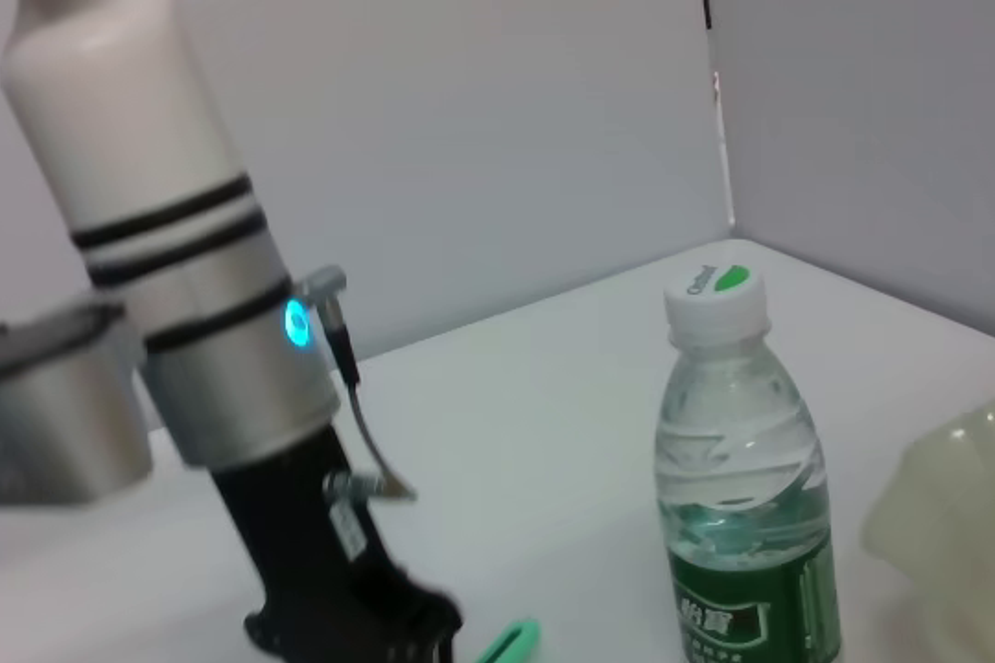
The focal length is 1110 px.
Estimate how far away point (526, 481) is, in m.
0.628
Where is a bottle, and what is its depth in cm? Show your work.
Position in the image: (741, 461)
Edge pixels: (661, 510), (826, 492)
Span in the image = sqrt((826 - 661)^2 + (510 - 492)^2) = 166 px
Actual span ≈ 5.6 cm
Distance = focal length * actual span / span in the image = 1110 * 5.6 / 166 = 37.4 cm
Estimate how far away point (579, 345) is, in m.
0.782
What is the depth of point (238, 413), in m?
0.339
